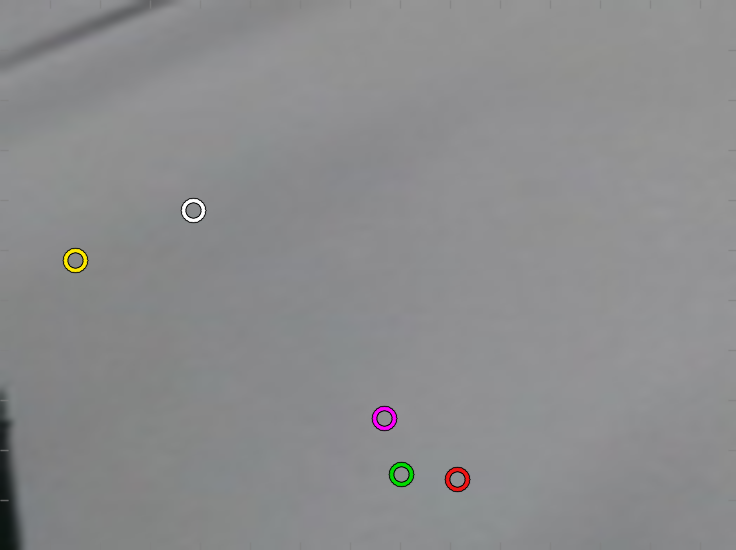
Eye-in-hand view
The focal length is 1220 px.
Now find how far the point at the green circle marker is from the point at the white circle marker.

54 millimetres.

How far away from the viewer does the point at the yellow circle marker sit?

179 millimetres.

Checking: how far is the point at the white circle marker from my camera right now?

185 millimetres.

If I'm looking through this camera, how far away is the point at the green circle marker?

158 millimetres.

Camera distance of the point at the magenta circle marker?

163 millimetres.

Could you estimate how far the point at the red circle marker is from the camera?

157 millimetres.

